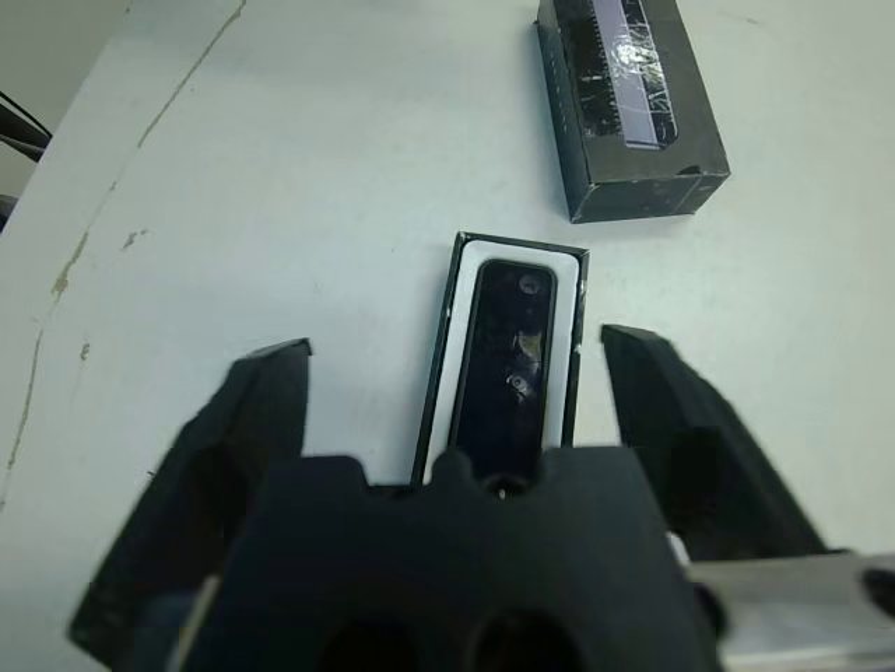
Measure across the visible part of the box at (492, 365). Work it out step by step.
Physical size: about 4.8 cm
Opposite edges: (434, 358), (576, 377)
Size in pixels = sqrt((576 - 434)^2 + (377 - 358)^2) = 143 px
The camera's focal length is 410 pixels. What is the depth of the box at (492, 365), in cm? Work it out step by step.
Depth = focal length * physical size / size in pixels = 410 * 4.8 / 143 = 13.8 cm
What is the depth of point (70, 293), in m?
0.17
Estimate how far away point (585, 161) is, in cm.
15.5
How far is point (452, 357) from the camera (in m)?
0.14
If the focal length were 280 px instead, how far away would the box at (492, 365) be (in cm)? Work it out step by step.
Depth = focal length * physical size / size in pixels = 280 * 4.8 / 143 = 9.4 cm
